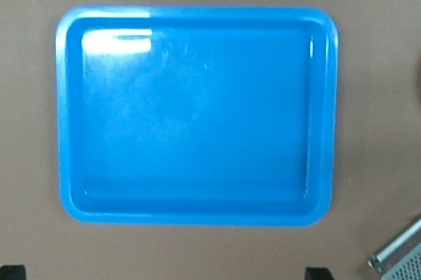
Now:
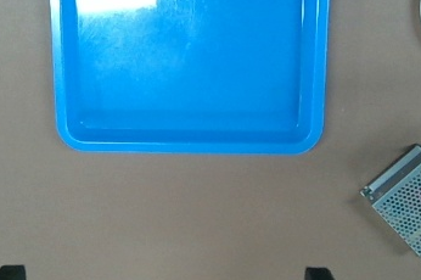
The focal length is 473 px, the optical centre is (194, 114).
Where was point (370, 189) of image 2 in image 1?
[378, 259]
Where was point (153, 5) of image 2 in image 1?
[160, 75]
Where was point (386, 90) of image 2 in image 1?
[392, 160]
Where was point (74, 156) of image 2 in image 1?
[77, 225]
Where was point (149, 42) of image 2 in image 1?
[155, 111]
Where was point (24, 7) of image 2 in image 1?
[29, 75]
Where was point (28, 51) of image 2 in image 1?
[32, 119]
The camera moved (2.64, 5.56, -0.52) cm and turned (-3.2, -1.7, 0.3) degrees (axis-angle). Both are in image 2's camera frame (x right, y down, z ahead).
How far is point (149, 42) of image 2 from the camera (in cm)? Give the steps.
Match in image 1: (155, 111)
Lens distortion: small
Without the rotation = (155, 111) rotated by (3.2, 1.7, -0.3) degrees = (169, 85)
Shift in y = 85 − 42 = 43 px
Pixels from centre = 85 − 114 = -29 px
Depth = (focal length × move down − pixels from centre × move ahead) ÷ shift = (473 × 5.56 − (-29) × (-0.52)) ÷ 43 = (2629.88 − 15.08) ÷ 43 = 2614.8 ÷ 43 = 60.8 cm
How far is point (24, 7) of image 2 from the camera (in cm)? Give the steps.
Match in image 1: (29, 75)
Lens distortion: small
Without the rotation = (29, 75) rotated by (3.2, 1.7, -0.3) degrees = (43, 50)
Shift in y = 50 − 7 = 43 px
Pixels from centre = 50 − 114 = -64 px
Depth = (focal length × move down − pixels from centre × move ahead) ÷ shift = (473 × 5.56 − (-64) × (-0.52)) ÷ 43 = (2629.88 − 33.28) ÷ 43 = 2596.6 ÷ 43 = 60.4 cm
